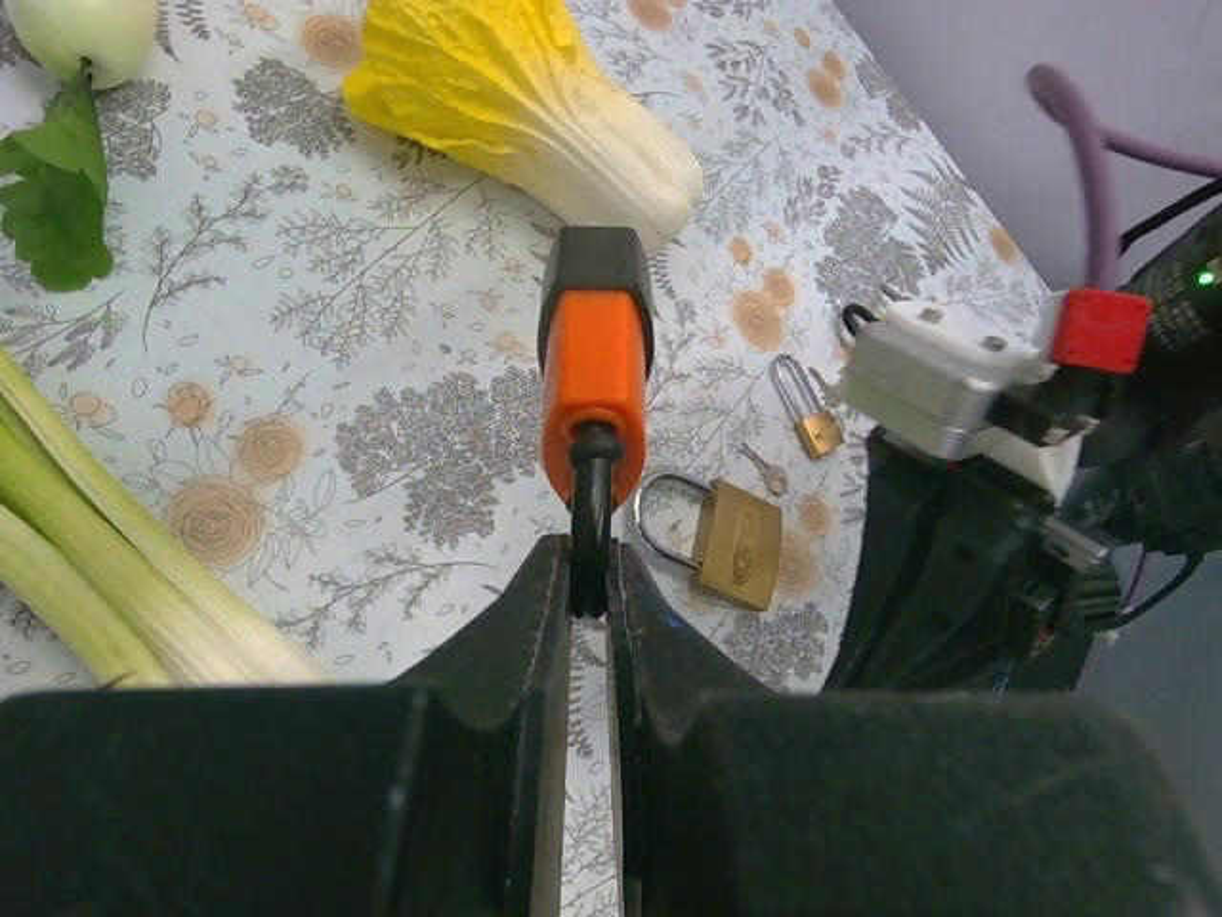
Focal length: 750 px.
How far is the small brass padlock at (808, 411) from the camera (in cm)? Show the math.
Real size ≈ 7.5 cm
Edges: (781, 356), (829, 452)
Size in pixels = sqrt((829 - 781)^2 + (452 - 356)^2) = 107 px
Distance = focal length * real size / size in pixels = 750 * 7.5 / 107 = 52.6 cm
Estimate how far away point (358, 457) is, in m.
0.36
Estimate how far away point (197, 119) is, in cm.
37.3
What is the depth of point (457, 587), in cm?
36.4
